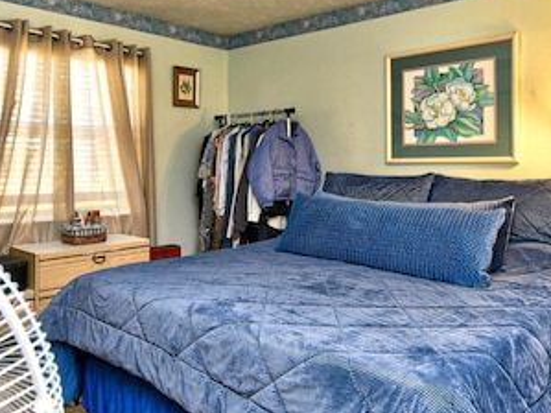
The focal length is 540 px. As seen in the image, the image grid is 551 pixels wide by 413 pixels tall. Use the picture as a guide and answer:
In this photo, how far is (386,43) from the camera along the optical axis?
11.4 ft

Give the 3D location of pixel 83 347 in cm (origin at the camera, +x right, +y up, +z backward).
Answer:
(-77, -55, -219)

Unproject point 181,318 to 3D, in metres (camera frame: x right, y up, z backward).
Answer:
(-0.31, -0.36, -1.82)

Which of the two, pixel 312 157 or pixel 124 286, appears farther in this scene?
pixel 312 157

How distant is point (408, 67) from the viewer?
338 cm

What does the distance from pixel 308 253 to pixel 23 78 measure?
2.06 m

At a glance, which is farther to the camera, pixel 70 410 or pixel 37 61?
pixel 37 61

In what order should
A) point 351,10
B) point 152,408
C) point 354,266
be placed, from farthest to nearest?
point 351,10, point 354,266, point 152,408

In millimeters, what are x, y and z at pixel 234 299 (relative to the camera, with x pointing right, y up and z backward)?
(-143, -315, -1901)

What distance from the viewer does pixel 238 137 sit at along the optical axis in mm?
3933

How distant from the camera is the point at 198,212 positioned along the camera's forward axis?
4.34 metres

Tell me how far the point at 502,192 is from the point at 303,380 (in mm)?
1796

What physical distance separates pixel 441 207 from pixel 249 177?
1.65m

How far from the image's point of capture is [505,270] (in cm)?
233

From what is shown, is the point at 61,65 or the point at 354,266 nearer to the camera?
the point at 354,266

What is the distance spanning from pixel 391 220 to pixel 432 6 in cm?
159

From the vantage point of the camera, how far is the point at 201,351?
1.72 meters

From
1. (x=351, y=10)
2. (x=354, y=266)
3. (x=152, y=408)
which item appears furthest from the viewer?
(x=351, y=10)

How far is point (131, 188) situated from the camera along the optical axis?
380cm

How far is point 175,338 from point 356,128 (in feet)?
7.50

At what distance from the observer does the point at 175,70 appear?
408cm

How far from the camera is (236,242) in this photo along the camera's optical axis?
3865 mm

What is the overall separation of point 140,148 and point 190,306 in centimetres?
225
